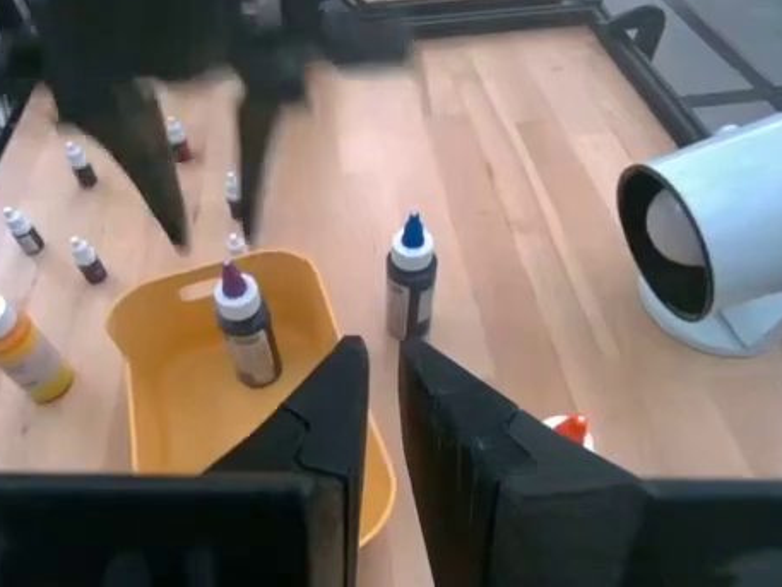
1. Horizontal direction for moving the purple-topped bottle located at 242,314 to the blue-topped bottle located at 409,260? (left/right)
right
2. The white cylinder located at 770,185 is fixed in place; which horizontal direction should the blue-topped bottle located at 409,260 be shifted to reach it?
right
3. In the image, should the purple-topped bottle located at 242,314 move up or down to reach the white cylinder?
up
4. Is the purple-topped bottle located at 242,314 narrow enough to fit between fingers with a 2 centimeters opening?
No.
